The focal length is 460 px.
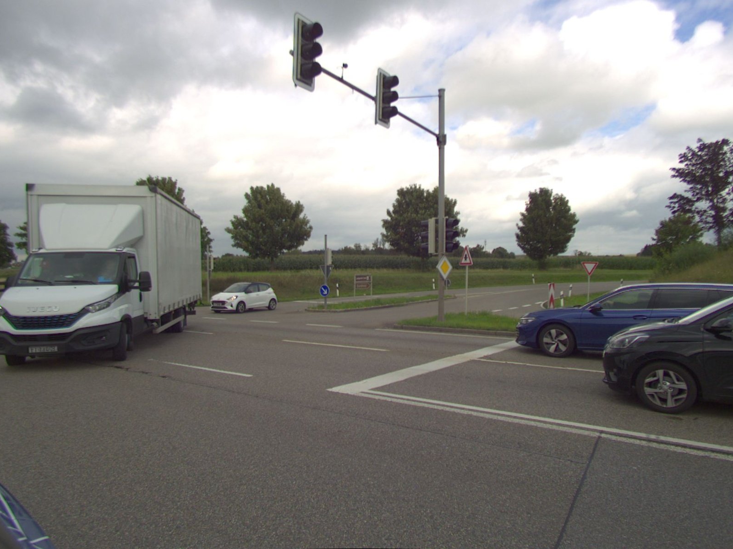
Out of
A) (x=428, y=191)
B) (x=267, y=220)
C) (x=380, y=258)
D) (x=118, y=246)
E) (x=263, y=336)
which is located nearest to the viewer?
(x=118, y=246)

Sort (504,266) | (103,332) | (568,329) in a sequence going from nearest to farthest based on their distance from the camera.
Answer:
(103,332)
(568,329)
(504,266)

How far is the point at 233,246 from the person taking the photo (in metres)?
48.4

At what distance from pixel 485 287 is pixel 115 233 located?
41.6m

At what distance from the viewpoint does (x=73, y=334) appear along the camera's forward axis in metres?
8.10

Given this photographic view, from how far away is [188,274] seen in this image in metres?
13.7

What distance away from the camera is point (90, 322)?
8.24 metres

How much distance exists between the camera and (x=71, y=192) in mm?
10221

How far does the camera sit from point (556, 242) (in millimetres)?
58935

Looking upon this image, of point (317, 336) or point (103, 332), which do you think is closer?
point (103, 332)

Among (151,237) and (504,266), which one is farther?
(504,266)

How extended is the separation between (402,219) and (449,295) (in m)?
18.2

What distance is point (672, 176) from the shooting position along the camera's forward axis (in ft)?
109

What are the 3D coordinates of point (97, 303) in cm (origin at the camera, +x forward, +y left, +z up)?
(838, 495, -52)

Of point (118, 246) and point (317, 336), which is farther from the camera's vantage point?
point (317, 336)

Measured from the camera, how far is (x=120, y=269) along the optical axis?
9.40 m

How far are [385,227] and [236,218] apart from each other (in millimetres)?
17778

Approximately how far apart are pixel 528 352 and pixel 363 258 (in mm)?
55858

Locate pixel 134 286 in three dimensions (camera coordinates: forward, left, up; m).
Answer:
(9.92, 5.04, -0.26)

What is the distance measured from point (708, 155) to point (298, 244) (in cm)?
3480

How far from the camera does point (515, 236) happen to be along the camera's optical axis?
209 feet

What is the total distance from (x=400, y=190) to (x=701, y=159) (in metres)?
30.9

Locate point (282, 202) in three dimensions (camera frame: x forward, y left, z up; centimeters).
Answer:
(4706, 867, 721)
